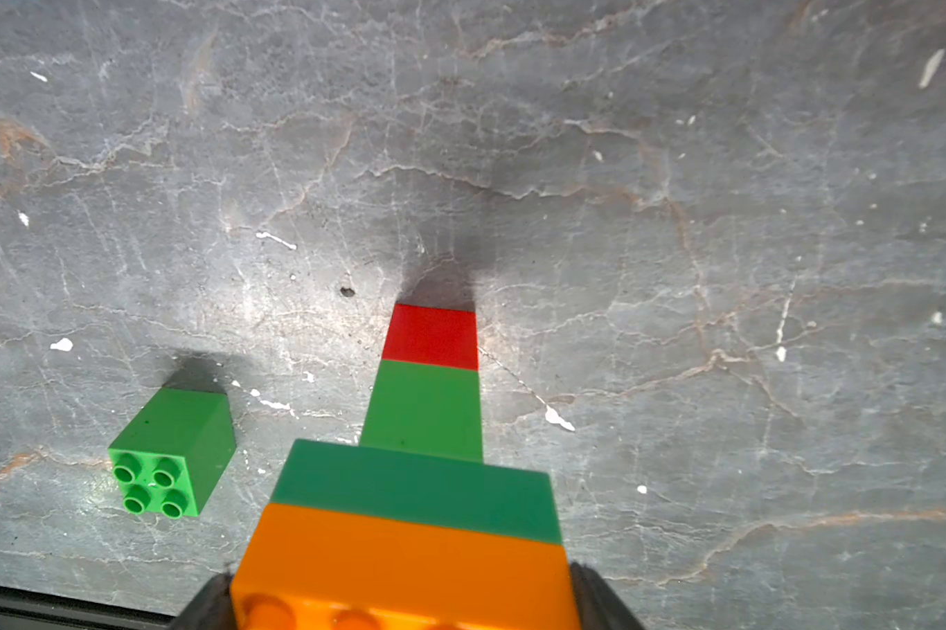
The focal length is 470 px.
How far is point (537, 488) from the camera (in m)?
0.11
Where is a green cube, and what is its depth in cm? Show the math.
Position in the image: (174, 452)
Opposite edges: (110, 446), (231, 459)
Size in pixels = √((231 - 110)² + (459 - 446)²) = 122 px
Real size ≈ 4.9 cm
Depth = focal length × real size / size in pixels = 470 × 4.9 / 122 = 18.9 cm
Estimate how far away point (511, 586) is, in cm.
8.8
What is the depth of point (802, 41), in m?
0.13
